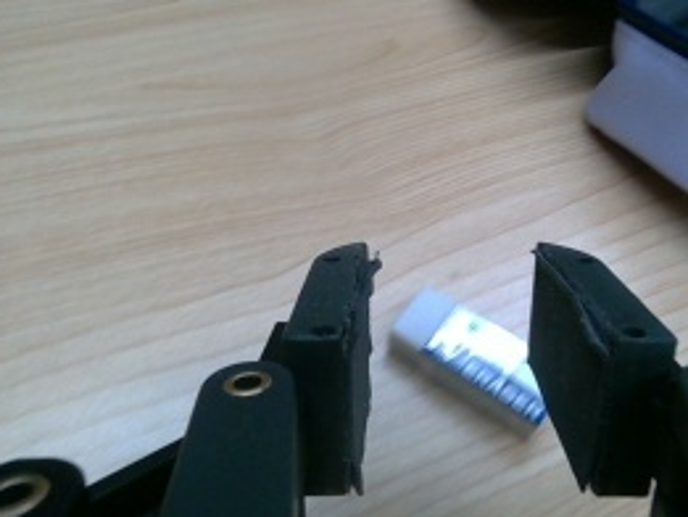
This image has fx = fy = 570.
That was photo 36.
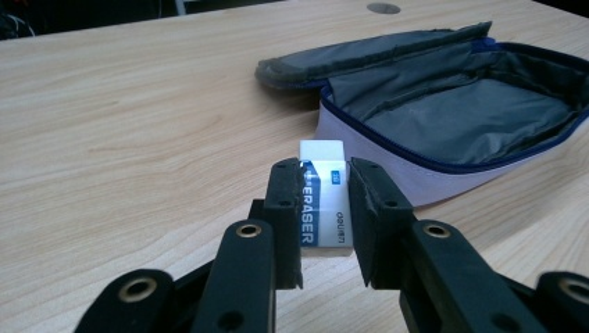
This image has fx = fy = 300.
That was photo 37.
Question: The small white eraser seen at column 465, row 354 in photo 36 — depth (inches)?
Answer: 5.4 in

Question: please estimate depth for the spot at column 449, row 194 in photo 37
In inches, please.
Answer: 6.3 in

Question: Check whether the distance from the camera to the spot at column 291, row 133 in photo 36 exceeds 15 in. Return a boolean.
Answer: false

